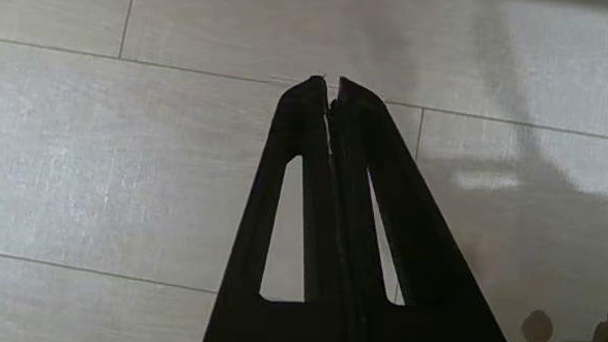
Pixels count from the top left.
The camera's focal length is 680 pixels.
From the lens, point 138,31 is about 628 mm away.
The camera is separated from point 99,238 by 615 mm.
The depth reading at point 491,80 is 634 mm.
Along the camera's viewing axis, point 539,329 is 621 mm out.
